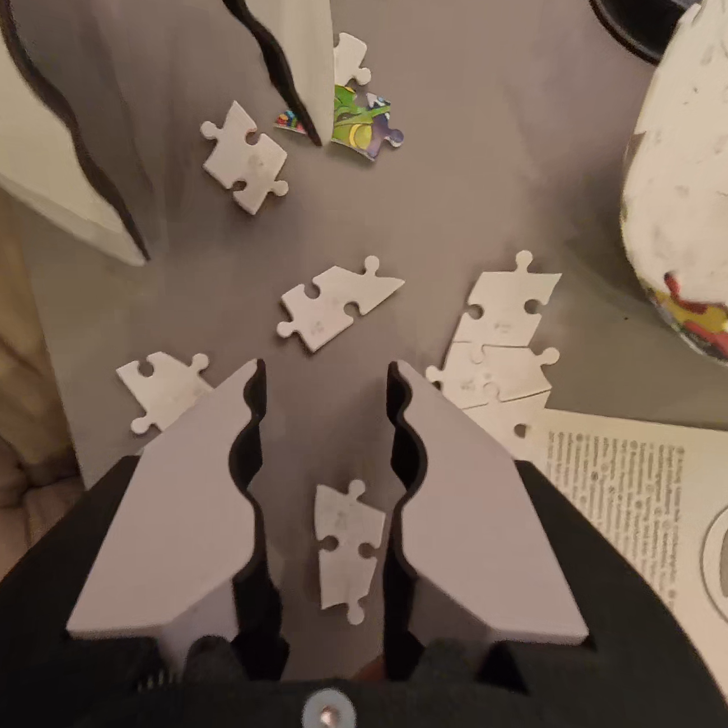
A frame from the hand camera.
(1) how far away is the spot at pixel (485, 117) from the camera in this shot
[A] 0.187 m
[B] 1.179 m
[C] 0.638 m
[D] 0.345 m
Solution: [A] 0.187 m
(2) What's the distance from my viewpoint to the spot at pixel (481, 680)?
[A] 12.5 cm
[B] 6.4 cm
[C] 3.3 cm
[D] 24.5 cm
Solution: [B] 6.4 cm
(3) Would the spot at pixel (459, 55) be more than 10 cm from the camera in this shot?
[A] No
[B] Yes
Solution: [B] Yes
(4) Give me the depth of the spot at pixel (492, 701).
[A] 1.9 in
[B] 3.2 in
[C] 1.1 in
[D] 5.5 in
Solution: [A] 1.9 in
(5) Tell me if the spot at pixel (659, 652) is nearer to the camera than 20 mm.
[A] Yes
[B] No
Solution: [B] No
